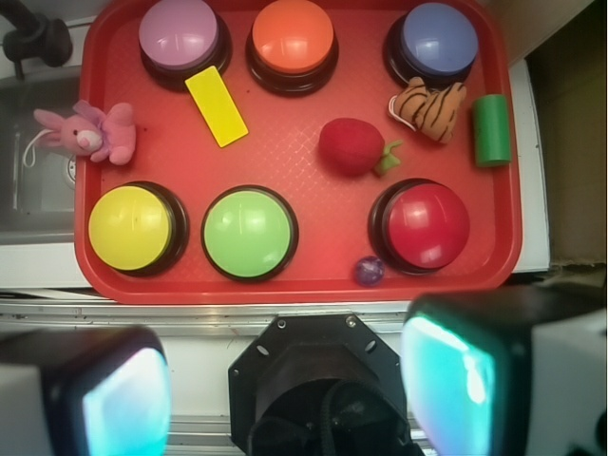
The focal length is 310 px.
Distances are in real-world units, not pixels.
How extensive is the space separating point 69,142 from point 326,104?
228 millimetres

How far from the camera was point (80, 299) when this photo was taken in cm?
29.0

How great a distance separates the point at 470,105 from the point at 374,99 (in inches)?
3.71

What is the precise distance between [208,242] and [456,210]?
206 mm

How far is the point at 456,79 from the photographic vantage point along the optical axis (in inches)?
10.61

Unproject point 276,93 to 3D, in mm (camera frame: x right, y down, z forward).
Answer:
(-11, -130, 291)

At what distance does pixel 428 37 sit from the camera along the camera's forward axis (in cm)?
26.0

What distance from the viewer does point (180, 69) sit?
10.60 inches

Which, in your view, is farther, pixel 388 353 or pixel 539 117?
pixel 539 117

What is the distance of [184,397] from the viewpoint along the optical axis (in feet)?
0.930

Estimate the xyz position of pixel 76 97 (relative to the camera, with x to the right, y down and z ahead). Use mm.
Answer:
(-215, -137, 301)

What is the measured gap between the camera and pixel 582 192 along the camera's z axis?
0.877 ft

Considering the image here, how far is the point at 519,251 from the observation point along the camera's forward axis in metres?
0.277

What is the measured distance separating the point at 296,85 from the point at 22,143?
28.5 centimetres

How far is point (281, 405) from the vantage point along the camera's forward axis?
190 mm

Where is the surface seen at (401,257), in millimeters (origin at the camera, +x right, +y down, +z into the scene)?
(95, 21, 262)

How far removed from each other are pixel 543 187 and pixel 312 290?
10.01 inches

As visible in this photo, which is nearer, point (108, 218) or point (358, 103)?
point (108, 218)

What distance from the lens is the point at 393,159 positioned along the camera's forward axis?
26.0cm

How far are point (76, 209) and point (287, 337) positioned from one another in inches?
8.77

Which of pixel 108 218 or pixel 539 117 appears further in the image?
pixel 539 117
